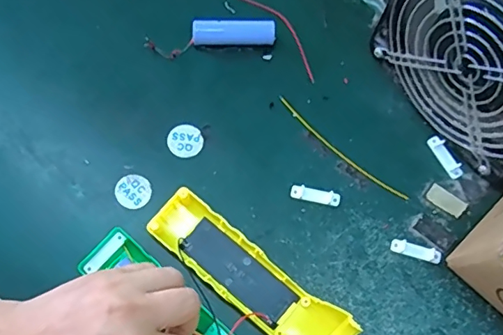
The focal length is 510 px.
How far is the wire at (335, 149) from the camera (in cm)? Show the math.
Endpoints: (279, 99), (405, 200)
Physical span ≈ 12.7 cm
Span in the image = √((405 − 279)² + (200 − 99)²) = 161 px
Depth = focal length × physical span / span in the image = 510 × 12.7 / 161 = 40.2 cm
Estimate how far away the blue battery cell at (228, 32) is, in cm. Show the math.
Endpoints: (192, 32), (276, 33)
Physical span ≈ 6.8 cm
Span in the image = √((276 − 192)² + (33 − 32)²) = 84 px
Depth = focal length × physical span / span in the image = 510 × 6.8 / 84 = 41.3 cm
